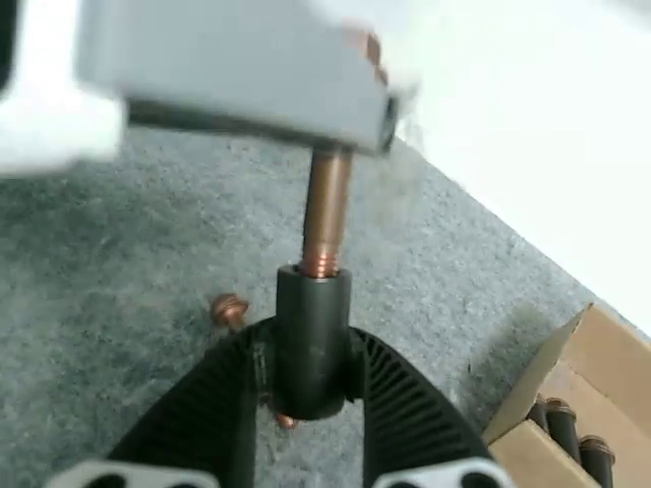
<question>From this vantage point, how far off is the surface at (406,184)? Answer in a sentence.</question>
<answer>The distance between the camera and the surface at (406,184) comes out to 43.2 centimeters.</answer>
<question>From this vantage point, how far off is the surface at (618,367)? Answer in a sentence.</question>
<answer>The distance between the camera and the surface at (618,367) comes out to 31.0 centimeters.</answer>
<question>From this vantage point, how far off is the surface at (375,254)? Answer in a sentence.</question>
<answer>The distance between the camera and the surface at (375,254) comes out to 33.3 centimeters.</answer>
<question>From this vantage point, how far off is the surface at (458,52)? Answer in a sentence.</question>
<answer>The distance between the camera and the surface at (458,52) comes out to 44.8 centimeters.</answer>
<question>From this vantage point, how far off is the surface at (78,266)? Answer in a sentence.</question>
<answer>The distance between the camera and the surface at (78,266) comes out to 22.4 centimeters.</answer>
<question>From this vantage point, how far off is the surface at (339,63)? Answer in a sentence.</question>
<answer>The distance between the camera and the surface at (339,63) comes out to 8.5 centimeters.</answer>
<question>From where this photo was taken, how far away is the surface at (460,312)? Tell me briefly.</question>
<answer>The surface at (460,312) is at a depth of 32.6 centimeters.</answer>
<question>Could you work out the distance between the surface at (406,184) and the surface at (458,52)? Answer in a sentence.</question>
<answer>The surface at (406,184) and the surface at (458,52) are 14.2 centimeters apart.</answer>
